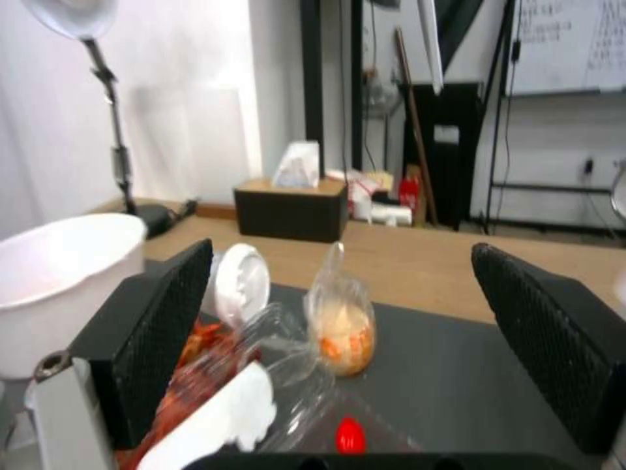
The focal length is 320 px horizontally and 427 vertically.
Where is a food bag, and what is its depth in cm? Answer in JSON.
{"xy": [338, 305], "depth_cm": 37.8}
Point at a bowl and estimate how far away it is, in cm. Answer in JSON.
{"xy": [62, 266], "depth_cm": 52.5}
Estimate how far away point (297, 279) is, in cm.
54.4
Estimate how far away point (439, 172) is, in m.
2.467
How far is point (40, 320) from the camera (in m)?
0.376
